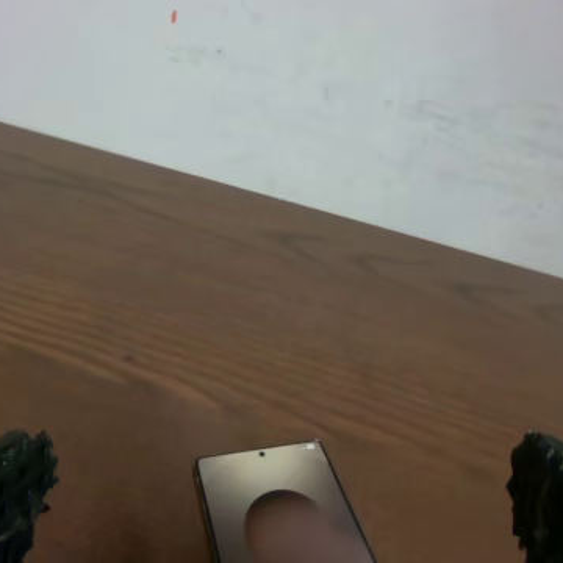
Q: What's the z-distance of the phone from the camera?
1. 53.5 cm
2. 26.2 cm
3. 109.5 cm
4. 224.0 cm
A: 2
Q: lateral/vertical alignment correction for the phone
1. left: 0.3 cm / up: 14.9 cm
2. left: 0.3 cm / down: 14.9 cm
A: 2
